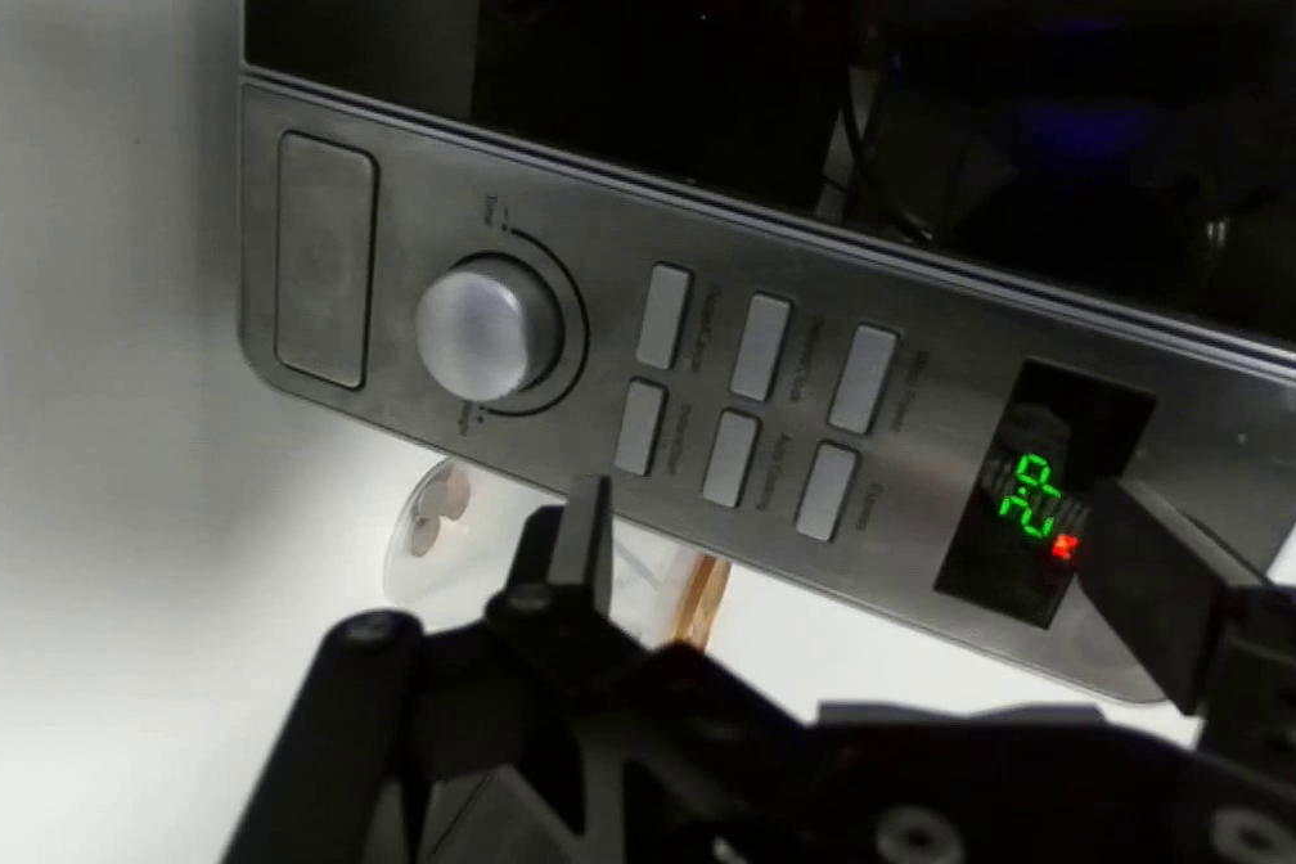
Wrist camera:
Someone directly in front of the camera, looking back at it, wants to face the display. Should they turn right or left?
left
If the arm adds an item to the left end of the row formed by the knob and the control strip, which one does it go next to, the knob or the control strip?
the knob
If this photo were printed on thin paper and held up to a light, would the top buttons at [865, 378] look to the right or left of the knob when seen from the front?
right
If someone blew on the display from the side facing the middle of the photo, which way would it drift in the image, left or right?
right
